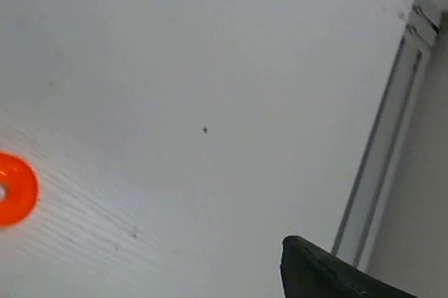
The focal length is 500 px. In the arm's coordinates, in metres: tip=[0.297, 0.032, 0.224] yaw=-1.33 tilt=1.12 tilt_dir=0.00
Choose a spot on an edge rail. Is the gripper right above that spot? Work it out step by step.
Edge rail: at (376, 207)
Spot straight below the gripper: (12, 267)
Gap right in the picture ≈ 0.357 m
Gap up in the picture ≈ 0.059 m
Picture right, in the arm's axes = (cos(yaw), sin(yaw)) = (cos(-1.33), sin(-1.33)) = (0.238, -0.971)
Picture up, in the arm's axes = (-sin(yaw), cos(yaw)) = (0.971, 0.238)
Move = gap right × picture right + gap up × picture up = 0.357 × (0.238, -0.971) + 0.059 × (0.971, 0.238) = (0.142, -0.333) m
Goal = tip + move = (0.297, 0.032) + (0.142, -0.333) = (0.439, -0.301) m
Length of the move = √(0.142² + (-0.333)²) = 0.362 m
Lined up (within 0.02 m)? 0.362 ≥ 0.02, so no
